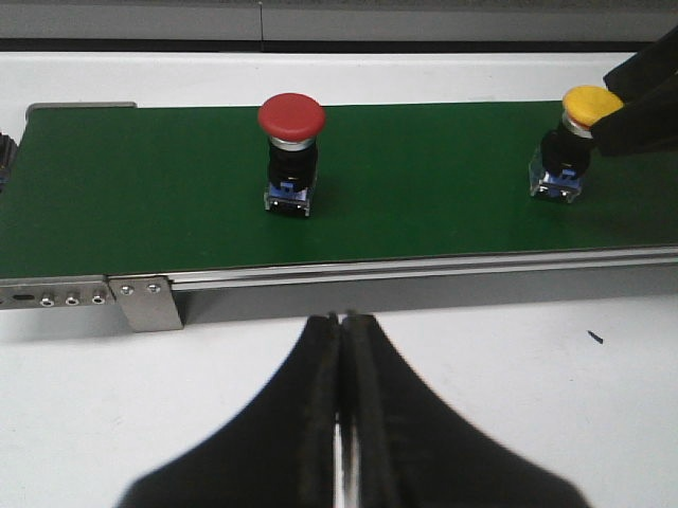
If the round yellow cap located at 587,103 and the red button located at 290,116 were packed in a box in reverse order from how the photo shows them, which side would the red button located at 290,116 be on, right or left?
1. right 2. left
1.
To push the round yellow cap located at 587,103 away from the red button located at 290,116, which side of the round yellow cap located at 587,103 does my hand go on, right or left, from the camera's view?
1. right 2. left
2.
